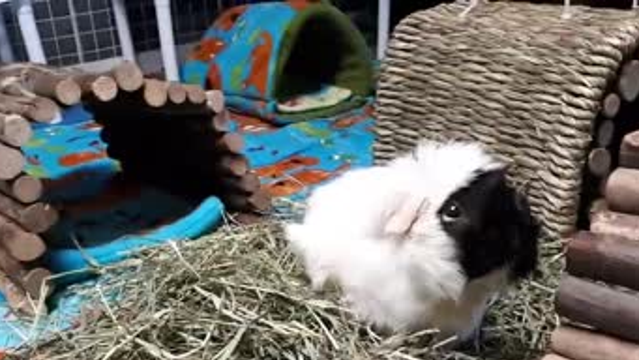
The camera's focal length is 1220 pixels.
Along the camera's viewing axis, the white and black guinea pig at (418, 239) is 93.8 cm out.
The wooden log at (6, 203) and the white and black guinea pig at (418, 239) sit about 49.1 cm from each other.
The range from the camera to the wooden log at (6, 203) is 123.7 cm.
